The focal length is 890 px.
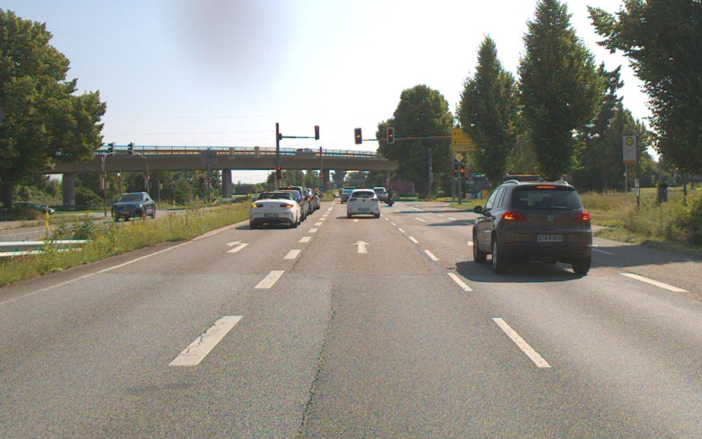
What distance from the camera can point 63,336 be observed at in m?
9.56

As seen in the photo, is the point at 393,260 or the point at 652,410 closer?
the point at 652,410

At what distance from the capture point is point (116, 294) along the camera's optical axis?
13446 mm

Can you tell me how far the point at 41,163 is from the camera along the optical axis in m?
67.8

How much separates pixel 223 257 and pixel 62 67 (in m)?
51.1

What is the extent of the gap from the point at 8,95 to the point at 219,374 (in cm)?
5958

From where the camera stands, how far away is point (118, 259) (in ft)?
66.2

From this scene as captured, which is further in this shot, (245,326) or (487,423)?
(245,326)

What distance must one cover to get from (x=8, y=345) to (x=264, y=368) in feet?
9.60

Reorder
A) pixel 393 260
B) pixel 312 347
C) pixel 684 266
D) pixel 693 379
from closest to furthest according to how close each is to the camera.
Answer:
pixel 693 379
pixel 312 347
pixel 684 266
pixel 393 260

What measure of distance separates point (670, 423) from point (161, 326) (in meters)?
6.02

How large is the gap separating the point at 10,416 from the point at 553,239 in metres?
10.9

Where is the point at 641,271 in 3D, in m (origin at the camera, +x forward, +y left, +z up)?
(17.18, -5.64, -0.97)

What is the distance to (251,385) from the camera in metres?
7.17

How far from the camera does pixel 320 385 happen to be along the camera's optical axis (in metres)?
7.03

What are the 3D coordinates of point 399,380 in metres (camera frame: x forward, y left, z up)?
(7.31, -0.40, -1.25)

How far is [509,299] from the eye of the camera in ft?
41.6

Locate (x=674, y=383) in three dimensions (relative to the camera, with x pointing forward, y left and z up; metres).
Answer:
(7.23, -2.64, -1.28)

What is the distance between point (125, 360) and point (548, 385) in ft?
12.3

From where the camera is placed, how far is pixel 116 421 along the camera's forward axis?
597 centimetres

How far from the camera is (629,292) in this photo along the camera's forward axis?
13.7 m

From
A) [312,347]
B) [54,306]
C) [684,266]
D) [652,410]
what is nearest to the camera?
[652,410]
